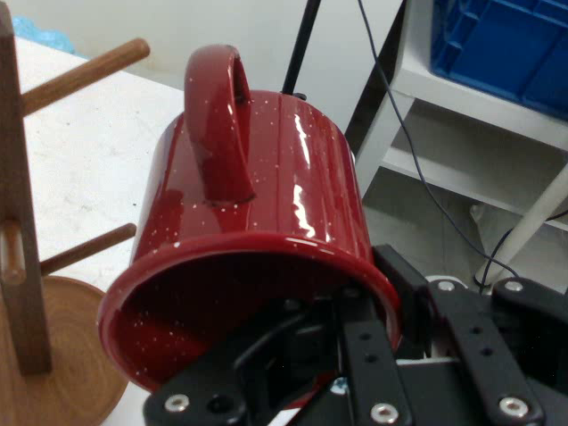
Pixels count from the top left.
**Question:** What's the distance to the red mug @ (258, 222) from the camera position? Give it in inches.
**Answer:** 5.5 inches

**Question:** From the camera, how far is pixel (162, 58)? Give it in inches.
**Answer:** 42.1 inches

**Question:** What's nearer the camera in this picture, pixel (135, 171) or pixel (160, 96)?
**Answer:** pixel (135, 171)

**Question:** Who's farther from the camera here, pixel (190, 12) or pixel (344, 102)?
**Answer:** pixel (344, 102)

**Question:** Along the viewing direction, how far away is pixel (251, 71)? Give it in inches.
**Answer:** 42.6 inches

